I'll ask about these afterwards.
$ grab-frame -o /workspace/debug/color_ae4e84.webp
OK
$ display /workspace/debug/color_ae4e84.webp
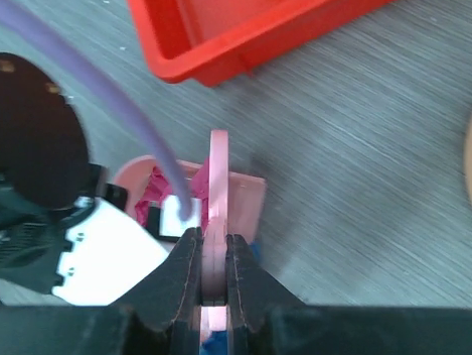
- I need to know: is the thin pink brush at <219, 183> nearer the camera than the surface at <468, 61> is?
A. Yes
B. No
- A
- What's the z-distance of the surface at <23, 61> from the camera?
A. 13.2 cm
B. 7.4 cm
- A
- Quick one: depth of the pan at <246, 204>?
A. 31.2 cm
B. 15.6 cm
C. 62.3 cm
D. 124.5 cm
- A
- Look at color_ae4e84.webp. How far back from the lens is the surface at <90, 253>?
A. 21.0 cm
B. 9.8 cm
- A
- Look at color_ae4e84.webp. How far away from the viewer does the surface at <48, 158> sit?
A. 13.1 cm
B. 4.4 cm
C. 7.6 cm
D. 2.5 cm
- A
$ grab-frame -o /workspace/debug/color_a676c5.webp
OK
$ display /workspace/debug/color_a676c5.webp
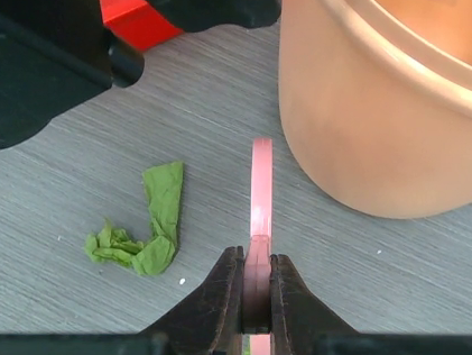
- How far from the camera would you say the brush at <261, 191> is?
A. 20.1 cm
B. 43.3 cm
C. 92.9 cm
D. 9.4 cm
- A
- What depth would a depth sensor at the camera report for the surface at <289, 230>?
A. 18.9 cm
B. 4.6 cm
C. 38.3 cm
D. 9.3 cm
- C
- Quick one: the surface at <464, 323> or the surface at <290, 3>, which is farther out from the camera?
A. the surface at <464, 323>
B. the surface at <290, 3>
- A
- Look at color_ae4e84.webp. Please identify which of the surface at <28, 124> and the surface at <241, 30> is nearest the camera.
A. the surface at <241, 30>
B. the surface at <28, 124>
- B
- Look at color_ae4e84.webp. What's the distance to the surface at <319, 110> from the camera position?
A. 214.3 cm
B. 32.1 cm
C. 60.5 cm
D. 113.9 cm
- B
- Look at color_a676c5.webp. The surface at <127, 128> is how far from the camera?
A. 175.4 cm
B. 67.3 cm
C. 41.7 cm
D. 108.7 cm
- C
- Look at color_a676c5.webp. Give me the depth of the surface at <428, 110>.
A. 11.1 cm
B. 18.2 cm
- B
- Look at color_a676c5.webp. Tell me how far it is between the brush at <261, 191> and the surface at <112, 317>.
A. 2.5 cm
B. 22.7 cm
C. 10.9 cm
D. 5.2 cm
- B
